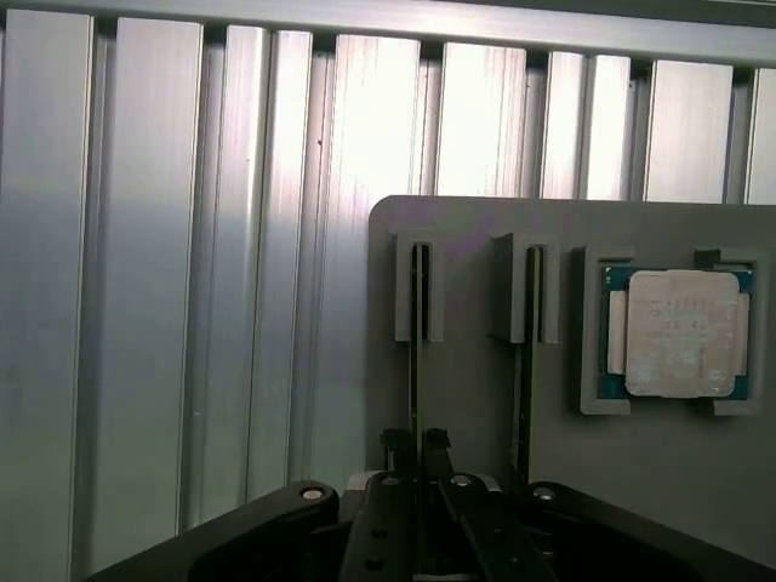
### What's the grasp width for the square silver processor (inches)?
~1.5 inches

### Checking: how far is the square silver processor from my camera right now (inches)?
~6.3 inches

